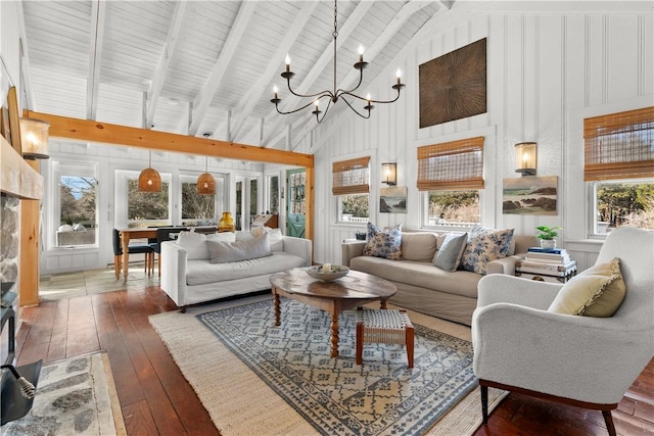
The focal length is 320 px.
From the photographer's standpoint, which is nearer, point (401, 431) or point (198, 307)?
point (401, 431)

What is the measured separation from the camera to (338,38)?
4320 mm

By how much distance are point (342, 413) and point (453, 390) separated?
2.39ft

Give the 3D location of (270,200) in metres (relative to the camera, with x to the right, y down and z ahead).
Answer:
(-1.47, -0.45, 8.31)

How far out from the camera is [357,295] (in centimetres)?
246

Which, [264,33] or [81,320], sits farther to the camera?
[264,33]

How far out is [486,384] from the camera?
1.69m

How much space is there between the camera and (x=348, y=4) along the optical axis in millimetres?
3986

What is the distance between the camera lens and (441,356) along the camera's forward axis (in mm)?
2430

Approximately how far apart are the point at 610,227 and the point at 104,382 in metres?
4.54

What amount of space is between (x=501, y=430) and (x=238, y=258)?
10.5ft

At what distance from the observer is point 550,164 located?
3.49 meters

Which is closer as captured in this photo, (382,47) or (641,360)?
(641,360)

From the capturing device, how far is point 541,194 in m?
3.53

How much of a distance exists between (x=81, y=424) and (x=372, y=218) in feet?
14.3

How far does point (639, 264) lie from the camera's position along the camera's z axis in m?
1.50

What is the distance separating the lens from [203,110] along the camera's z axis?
462 cm

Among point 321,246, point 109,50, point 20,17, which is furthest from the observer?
point 321,246

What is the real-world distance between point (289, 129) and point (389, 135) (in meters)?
2.03

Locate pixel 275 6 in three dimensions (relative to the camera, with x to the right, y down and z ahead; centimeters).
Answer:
(-61, -248, 376)

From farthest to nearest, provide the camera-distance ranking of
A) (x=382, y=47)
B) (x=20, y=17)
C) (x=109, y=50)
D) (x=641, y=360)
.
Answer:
(x=382, y=47) → (x=109, y=50) → (x=20, y=17) → (x=641, y=360)

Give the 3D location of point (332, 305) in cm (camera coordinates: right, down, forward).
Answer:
(4, 67, 244)

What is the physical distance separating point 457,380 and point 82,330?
10.7ft
